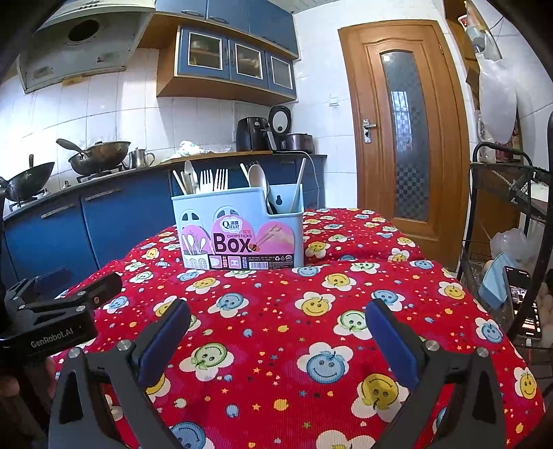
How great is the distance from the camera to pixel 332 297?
0.666ft

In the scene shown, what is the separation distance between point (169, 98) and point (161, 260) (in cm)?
127.9

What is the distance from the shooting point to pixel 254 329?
0.172 meters

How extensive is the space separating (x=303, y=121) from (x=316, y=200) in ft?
2.314

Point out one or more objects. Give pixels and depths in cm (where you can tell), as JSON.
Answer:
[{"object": "white spoon", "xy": [258, 180], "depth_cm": 30.5}, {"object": "phone", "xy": [523, 300]}, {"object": "black wire rack", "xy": [504, 221]}]

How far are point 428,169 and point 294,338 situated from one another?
149.4 cm

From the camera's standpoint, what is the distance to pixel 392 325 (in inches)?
3.07

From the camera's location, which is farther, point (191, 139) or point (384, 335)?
point (191, 139)

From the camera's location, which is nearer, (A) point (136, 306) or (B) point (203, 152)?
(A) point (136, 306)

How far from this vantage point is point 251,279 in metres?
0.252

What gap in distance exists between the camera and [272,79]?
1278 mm

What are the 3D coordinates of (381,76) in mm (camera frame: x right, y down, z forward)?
(746, -1171, 1036)

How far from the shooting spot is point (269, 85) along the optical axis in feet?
4.172

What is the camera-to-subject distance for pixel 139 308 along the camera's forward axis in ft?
0.673

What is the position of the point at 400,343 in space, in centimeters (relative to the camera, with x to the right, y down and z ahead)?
(4.9, 4.2, 6.7)

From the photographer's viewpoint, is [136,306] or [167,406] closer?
[167,406]

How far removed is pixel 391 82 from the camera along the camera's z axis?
40.16 inches

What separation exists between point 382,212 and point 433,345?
1556 mm
